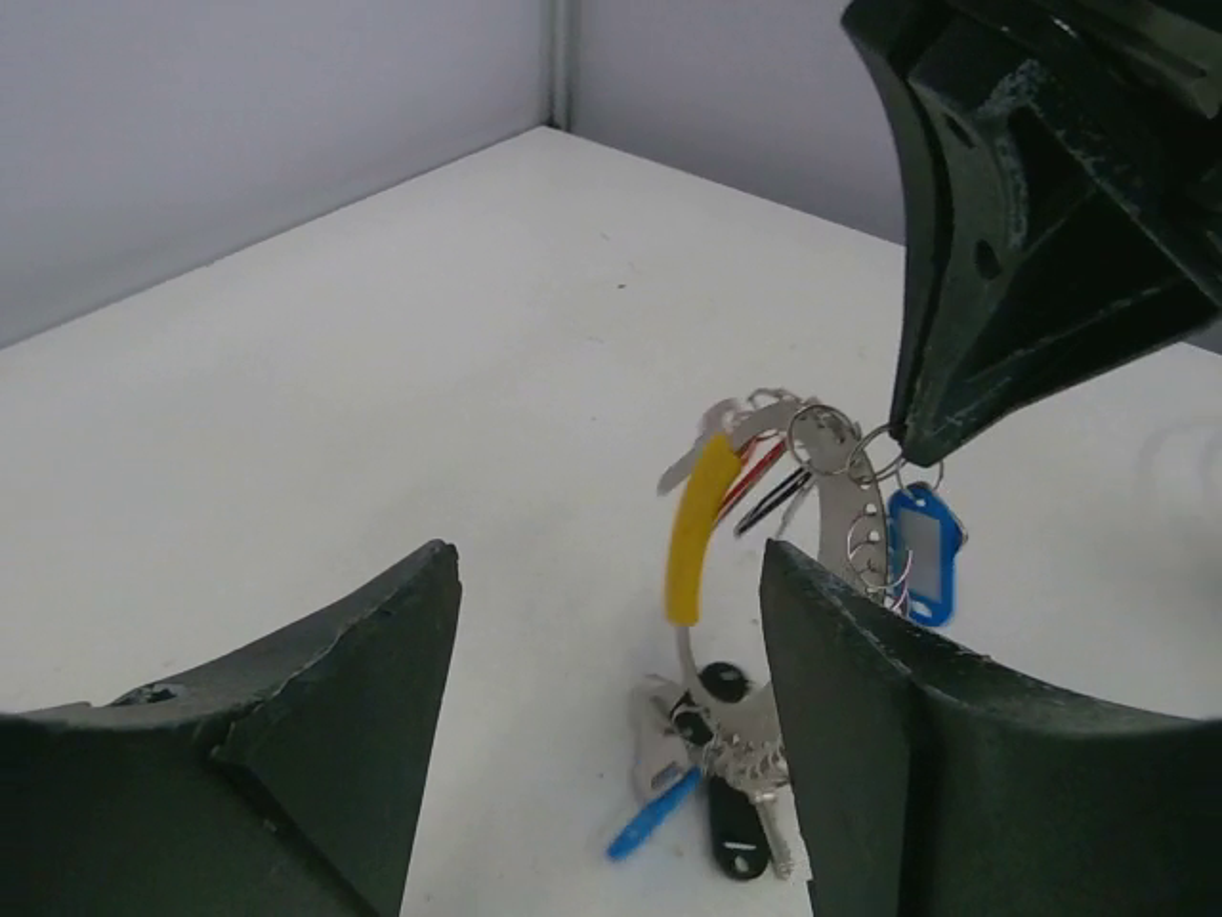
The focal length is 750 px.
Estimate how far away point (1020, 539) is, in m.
0.409
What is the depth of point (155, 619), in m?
0.343
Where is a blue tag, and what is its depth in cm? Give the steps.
Position in the image: (923, 526)
Edges: (890, 554), (955, 554)
Span in the image = 955 − 890 = 65 px
Real span ≈ 1.8 cm
Distance = focal length × real span / span in the image = 750 × 1.8 / 65 = 20.8 cm
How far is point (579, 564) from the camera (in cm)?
38.0
